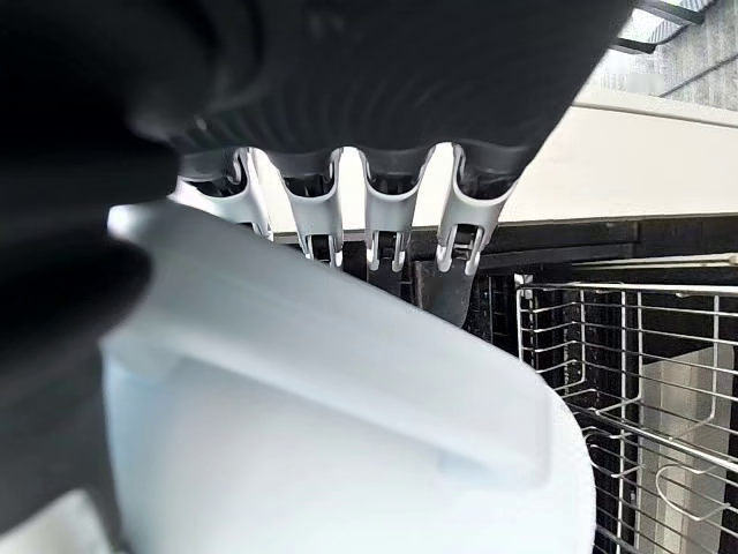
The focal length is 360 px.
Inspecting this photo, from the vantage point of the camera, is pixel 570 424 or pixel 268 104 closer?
pixel 268 104

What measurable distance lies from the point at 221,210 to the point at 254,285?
0.04 meters

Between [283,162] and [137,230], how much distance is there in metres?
0.04

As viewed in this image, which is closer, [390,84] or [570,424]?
[390,84]

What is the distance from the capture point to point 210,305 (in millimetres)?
62

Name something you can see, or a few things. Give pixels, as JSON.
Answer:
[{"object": "mug", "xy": [347, 438]}]

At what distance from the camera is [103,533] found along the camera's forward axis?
86 millimetres

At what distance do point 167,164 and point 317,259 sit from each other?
8.8 centimetres

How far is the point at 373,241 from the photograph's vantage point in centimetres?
14.5

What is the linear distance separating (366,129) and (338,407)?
0.205 ft

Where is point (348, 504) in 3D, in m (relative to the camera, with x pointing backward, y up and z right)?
(-0.091, -0.052, -0.001)

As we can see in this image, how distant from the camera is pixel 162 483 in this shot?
8.2 cm

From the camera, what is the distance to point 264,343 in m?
0.07

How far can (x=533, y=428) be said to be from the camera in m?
0.09

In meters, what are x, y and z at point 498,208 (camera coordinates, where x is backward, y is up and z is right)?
(-0.118, 0.028, 0.048)

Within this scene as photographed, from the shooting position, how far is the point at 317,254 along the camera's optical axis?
5.78 inches

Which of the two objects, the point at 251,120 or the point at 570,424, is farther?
the point at 570,424

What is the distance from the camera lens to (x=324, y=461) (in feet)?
0.30
